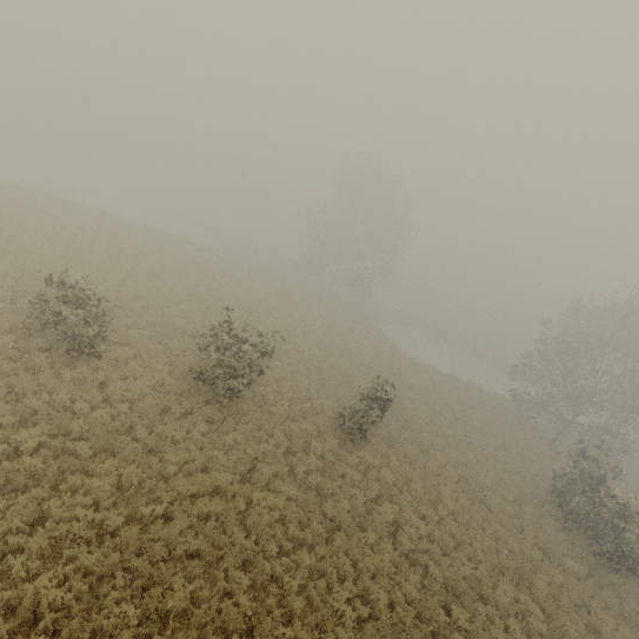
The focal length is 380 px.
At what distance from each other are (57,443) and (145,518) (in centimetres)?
333

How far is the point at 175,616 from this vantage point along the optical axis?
802 cm

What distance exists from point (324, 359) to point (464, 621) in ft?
57.1

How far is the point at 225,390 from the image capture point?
1504 centimetres

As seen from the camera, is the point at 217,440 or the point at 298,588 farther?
the point at 217,440

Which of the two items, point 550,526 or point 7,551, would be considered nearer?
point 7,551

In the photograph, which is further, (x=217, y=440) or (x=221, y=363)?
(x=221, y=363)

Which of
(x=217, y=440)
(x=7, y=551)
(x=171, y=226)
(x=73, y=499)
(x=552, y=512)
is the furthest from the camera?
(x=171, y=226)

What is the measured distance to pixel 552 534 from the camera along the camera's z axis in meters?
18.3

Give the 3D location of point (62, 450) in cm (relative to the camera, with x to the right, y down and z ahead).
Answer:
(-727, 370, 1040)

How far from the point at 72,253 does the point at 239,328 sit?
1155cm

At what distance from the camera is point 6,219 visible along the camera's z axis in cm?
2291

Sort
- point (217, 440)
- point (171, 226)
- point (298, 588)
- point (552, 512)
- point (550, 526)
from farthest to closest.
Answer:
point (171, 226)
point (552, 512)
point (550, 526)
point (217, 440)
point (298, 588)

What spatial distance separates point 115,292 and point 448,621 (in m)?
20.2

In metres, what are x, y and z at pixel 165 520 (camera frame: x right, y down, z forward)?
(-4.14, 5.39, 9.92)

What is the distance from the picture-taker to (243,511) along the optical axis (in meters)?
11.4
